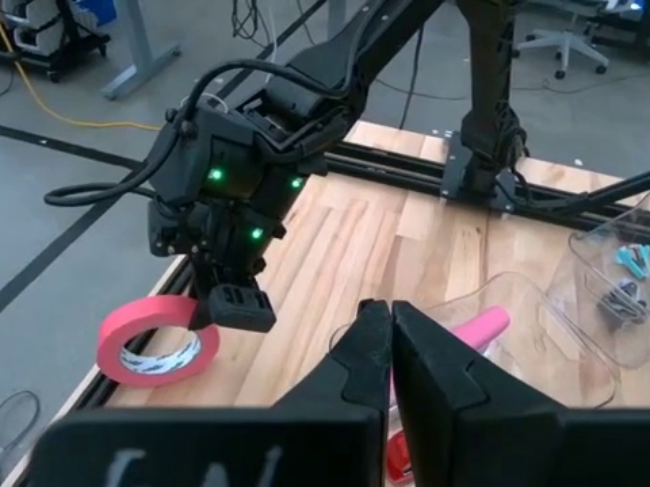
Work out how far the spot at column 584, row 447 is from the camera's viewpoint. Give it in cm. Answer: 3.4 cm.
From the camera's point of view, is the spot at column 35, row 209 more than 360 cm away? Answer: No.
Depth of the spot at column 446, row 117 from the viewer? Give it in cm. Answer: 257.5 cm.
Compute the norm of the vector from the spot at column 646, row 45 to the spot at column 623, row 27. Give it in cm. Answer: 23.0 cm.
